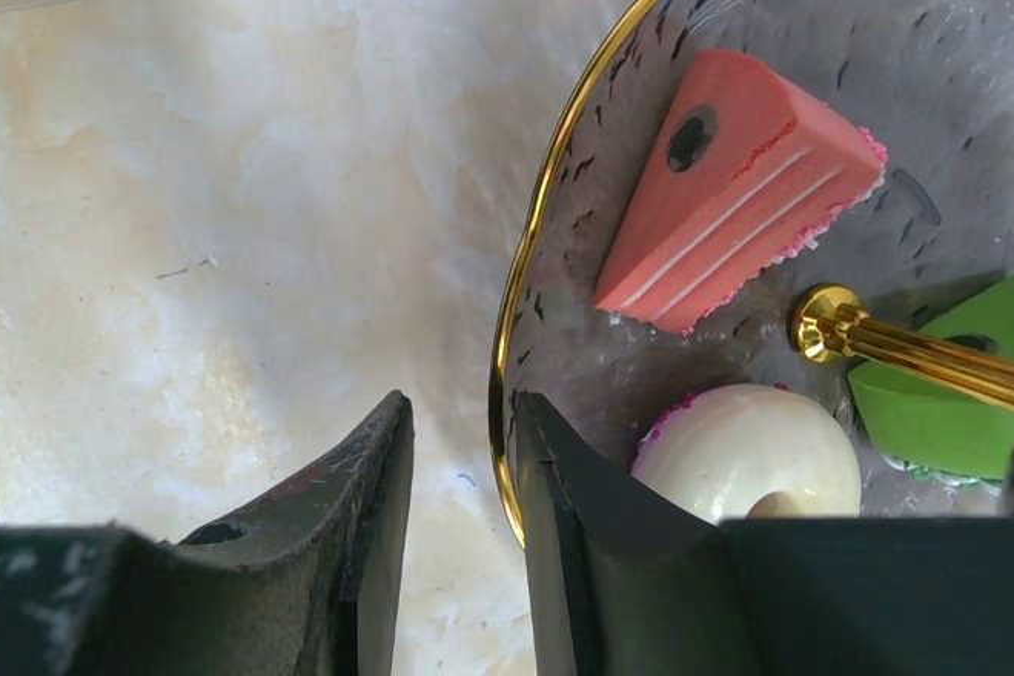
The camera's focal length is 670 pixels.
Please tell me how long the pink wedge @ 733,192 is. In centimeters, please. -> Around 6.9 cm
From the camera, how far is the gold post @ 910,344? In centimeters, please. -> Around 17.9 cm
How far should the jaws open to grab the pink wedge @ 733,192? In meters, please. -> Around 0.045 m
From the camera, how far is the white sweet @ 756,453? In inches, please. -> Around 6.9 in
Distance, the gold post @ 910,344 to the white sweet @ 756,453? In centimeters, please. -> Around 5.2 cm
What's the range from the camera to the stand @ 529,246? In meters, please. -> Around 0.176 m
